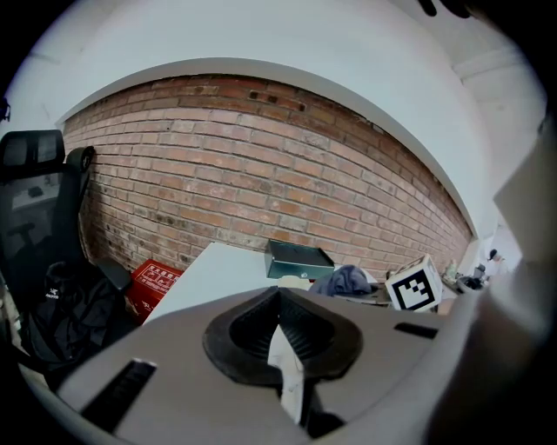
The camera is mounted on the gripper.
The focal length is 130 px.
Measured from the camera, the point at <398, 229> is 59.6 cm away.
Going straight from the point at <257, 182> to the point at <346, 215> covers 41.1 cm.
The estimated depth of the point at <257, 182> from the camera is 48.9 cm.
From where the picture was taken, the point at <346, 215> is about 54.9 cm away.
